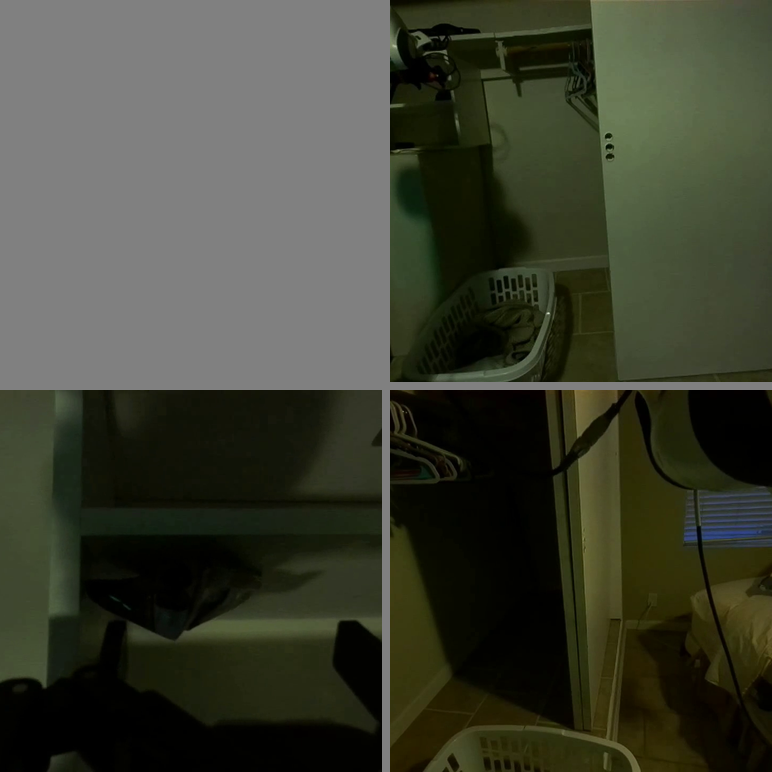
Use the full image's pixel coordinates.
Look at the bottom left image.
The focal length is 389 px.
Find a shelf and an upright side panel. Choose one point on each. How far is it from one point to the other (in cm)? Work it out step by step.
Shelf: at (295, 521), depth: about 17.8 cm
Upright side panel: at (65, 549), depth: about 17.2 cm
Gap in the image plane: about 10.5 cm
Depth gap = 17.8 - 17.2 = 0.6 cm
Total distance = sqrt(gap in the image plane^2 + depth gap^2) = sqrt(10.5^2 + 0.6^2) = 10.5 cm
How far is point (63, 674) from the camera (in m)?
0.162
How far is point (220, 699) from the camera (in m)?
0.538
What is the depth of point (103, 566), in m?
0.216
